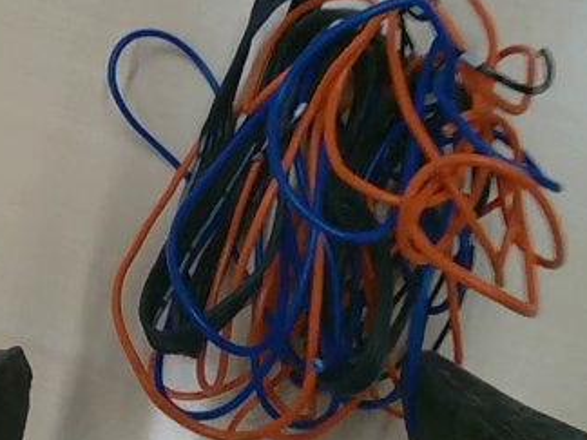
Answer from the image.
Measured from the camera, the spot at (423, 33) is 172 millimetres away.
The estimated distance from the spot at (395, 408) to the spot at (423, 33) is 90 millimetres.
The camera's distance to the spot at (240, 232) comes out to 153 millimetres.
